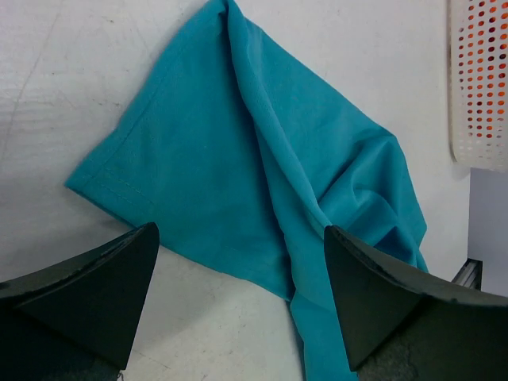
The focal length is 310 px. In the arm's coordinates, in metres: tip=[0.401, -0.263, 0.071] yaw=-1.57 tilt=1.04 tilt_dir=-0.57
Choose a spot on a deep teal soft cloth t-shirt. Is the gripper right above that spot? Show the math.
Deep teal soft cloth t-shirt: at (235, 150)
Where the gripper would land: (187, 217)
Offset right in the picture ≈ 0.031 m
Offset up in the picture ≈ 0.041 m
Picture right, in the arm's axes = (cos(yaw), sin(yaw)) = (cos(-1.57), sin(-1.57)) = (0.001, -1.000)
Picture up, in the arm's axes = (-sin(yaw), cos(yaw)) = (1.000, 0.001)
Move = offset right × picture right + offset up × picture up = 0.031 × (0.001, -1.000) + 0.041 × (1.000, 0.001) = (0.041, -0.031) m
Target = tip + move = (0.401, -0.263) + (0.041, -0.031) = (0.442, -0.294) m
Distance to move = √(0.041² + (-0.031)²) = 0.051 m
Lined up (within 0.02 m)? 0.051 ≥ 0.02, so no
